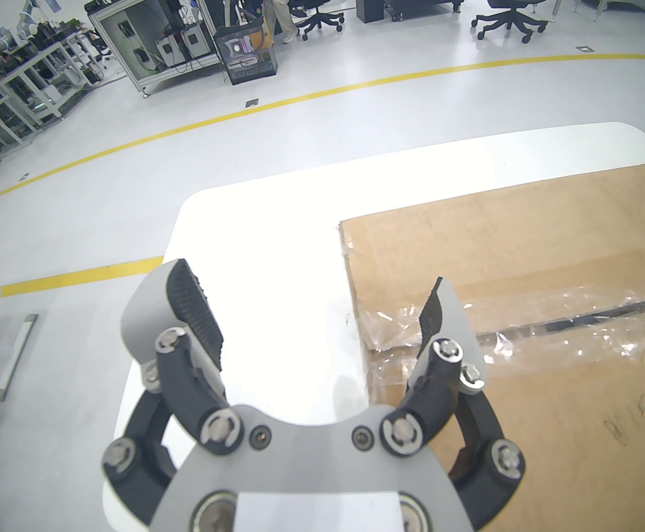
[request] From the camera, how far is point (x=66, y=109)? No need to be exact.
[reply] I'd say 317 centimeters.
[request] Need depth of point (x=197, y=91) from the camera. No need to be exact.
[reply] Maybe 244 centimeters.
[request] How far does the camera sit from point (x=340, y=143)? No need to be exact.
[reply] It's roughly 152 centimeters from the lens.
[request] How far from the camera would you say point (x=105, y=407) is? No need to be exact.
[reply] About 94 centimeters.
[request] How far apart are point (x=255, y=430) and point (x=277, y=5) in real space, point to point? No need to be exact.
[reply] 366 centimeters or so.
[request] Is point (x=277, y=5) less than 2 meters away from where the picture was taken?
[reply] no
